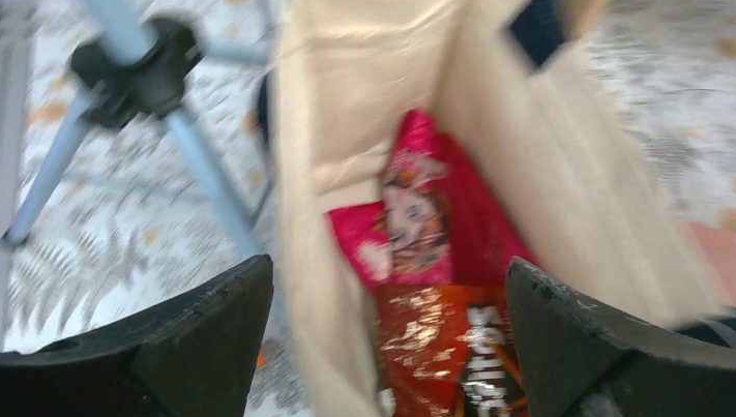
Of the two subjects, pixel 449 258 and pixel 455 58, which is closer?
pixel 455 58

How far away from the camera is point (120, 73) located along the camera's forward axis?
0.682 ft

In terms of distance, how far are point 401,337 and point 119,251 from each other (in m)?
0.284

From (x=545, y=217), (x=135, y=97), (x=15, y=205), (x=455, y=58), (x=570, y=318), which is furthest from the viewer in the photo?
(x=15, y=205)

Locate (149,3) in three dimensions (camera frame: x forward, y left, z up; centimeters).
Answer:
(56.7, 27.2, 25.6)

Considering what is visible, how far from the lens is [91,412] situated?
0.063 m

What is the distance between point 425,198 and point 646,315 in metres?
0.233

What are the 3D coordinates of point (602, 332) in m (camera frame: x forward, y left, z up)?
(0.081, -0.044, -0.023)

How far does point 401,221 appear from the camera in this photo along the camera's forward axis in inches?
16.22

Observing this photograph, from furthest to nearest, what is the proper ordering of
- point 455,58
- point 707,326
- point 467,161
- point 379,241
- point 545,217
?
point 379,241
point 467,161
point 455,58
point 545,217
point 707,326

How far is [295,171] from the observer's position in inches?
8.42

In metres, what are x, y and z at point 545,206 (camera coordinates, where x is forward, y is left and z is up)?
(0.264, -0.108, 0.001)

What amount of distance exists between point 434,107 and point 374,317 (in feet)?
0.644

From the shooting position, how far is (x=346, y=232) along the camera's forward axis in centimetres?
43.0

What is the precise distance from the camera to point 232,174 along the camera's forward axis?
0.475 m

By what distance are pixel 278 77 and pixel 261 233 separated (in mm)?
260

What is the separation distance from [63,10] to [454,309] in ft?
1.909

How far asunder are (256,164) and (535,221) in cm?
30.7

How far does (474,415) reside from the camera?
34.5cm

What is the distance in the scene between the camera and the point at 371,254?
41.6cm

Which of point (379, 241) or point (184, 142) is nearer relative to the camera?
point (184, 142)

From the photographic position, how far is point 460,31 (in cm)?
30.1

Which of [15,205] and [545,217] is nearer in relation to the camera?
[545,217]
